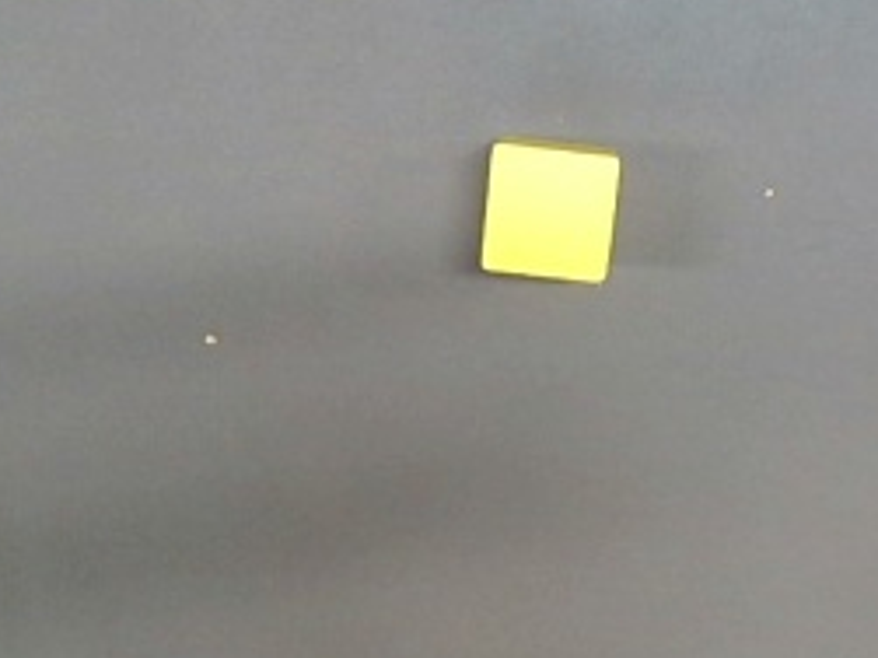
The real width of the yellow block at x=547, y=225 is roughly 4.9 cm.
The distance from the camera to the yellow block at x=547, y=225 is 52.0 cm.
